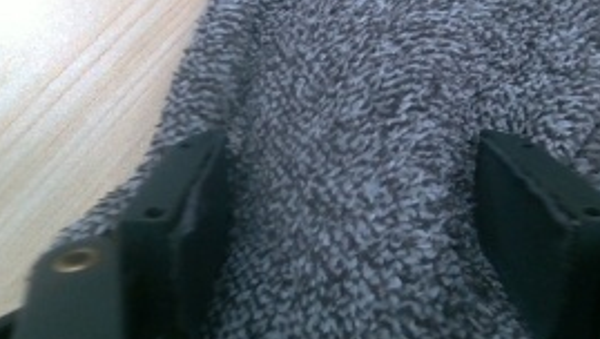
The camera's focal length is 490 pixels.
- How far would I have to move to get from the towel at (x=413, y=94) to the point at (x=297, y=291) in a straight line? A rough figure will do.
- About 0.05m.
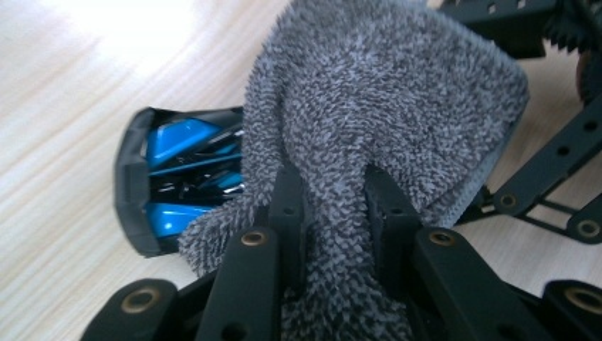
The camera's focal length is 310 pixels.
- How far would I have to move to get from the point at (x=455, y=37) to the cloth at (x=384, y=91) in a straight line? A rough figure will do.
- About 0.03m.
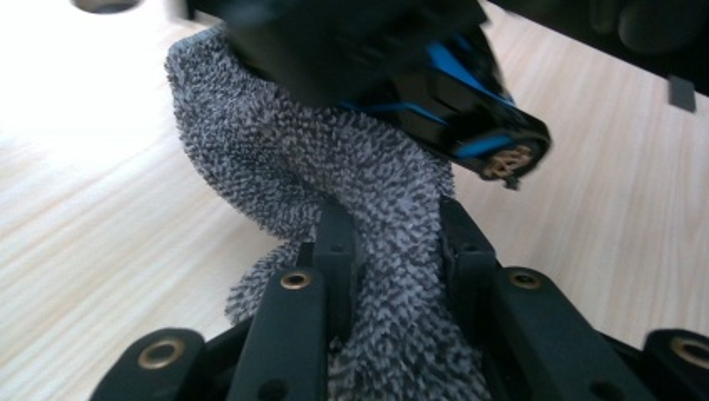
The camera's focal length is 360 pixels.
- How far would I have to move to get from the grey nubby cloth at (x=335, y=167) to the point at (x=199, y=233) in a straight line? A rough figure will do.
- About 0.12m.
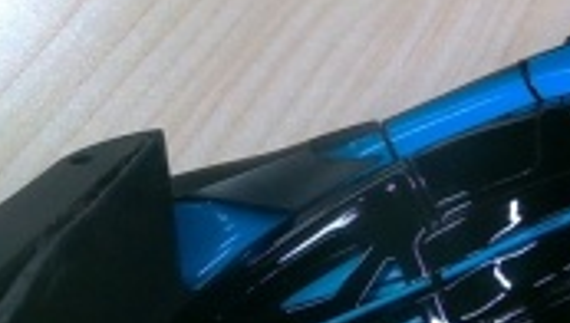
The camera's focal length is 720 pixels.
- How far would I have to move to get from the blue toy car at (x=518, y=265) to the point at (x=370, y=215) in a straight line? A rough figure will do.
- About 0.02m.
